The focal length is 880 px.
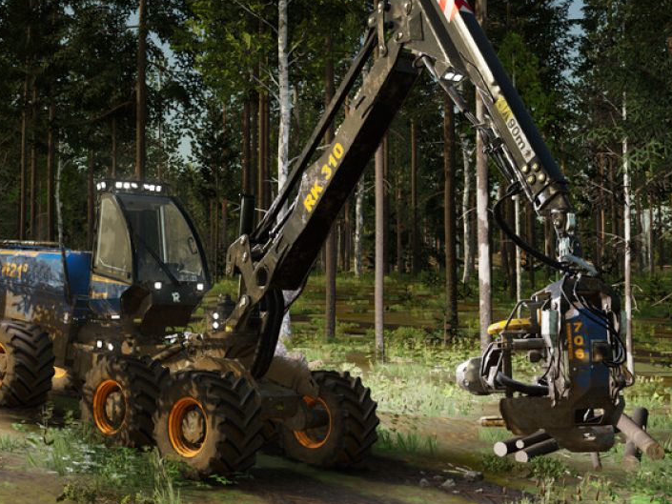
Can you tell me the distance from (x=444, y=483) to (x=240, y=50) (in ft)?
61.1

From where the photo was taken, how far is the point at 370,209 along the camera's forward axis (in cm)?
6387

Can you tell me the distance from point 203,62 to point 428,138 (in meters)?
29.2

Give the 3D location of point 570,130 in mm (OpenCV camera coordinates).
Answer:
(10411, -5441, 40110)

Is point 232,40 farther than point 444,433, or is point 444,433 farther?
point 232,40

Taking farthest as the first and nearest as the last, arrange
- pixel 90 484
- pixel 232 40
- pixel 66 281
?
pixel 232 40, pixel 66 281, pixel 90 484

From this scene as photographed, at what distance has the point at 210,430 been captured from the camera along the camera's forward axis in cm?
954

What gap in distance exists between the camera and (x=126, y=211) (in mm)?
12118

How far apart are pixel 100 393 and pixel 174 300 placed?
1774 millimetres

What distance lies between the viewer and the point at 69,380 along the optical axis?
13.4 metres

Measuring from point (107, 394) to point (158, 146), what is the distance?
53.3 metres

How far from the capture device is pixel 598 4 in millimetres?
34169

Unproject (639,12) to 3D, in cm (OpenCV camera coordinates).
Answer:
(694, -550, 2082)

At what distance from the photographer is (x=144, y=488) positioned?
30.5ft

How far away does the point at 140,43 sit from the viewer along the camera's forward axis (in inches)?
1159

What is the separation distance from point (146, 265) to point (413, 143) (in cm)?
3356

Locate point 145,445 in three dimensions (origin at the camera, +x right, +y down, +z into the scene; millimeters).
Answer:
(-2311, 2347, 10480)

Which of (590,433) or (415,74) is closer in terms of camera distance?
(590,433)

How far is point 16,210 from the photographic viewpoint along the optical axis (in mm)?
73568

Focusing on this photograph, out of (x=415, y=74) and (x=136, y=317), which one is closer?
(x=415, y=74)

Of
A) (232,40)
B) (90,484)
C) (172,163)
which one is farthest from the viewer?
(172,163)

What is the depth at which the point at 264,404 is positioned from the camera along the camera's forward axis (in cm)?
1015

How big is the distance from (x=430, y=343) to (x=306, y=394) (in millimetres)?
16171
